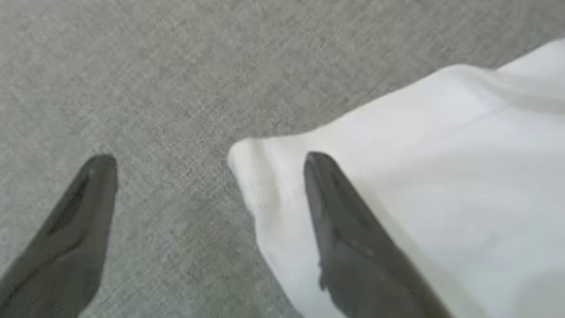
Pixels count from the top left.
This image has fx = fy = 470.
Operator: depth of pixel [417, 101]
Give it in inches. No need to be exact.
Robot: Maybe 5 inches.
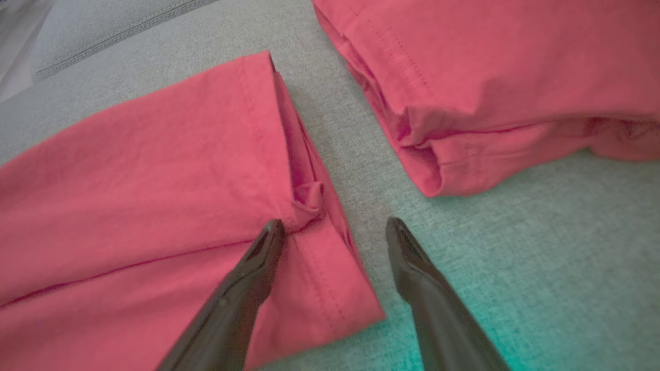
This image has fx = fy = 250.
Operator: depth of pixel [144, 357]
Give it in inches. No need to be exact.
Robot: Maybe 4 inches.
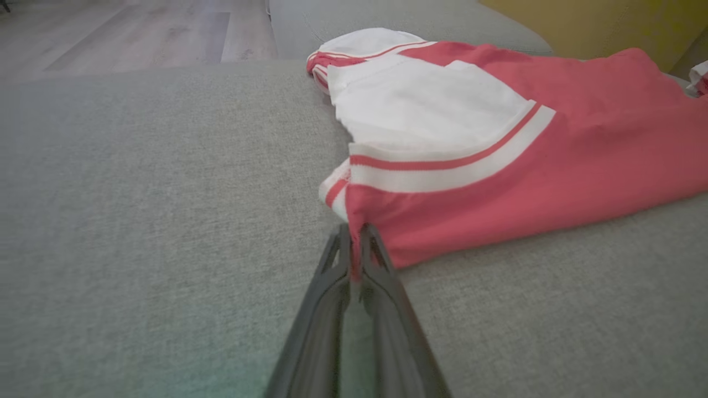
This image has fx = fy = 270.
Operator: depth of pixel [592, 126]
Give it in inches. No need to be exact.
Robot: Maybe 7 inches.
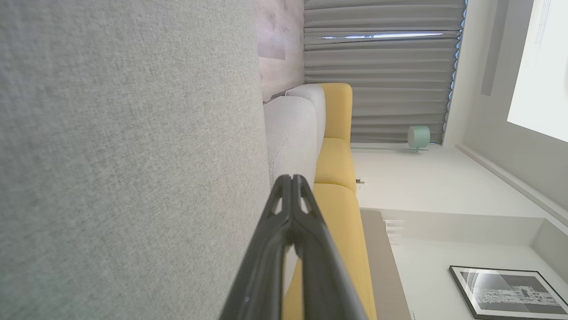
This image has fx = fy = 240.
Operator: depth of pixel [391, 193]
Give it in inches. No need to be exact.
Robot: Maybe 86 inches.
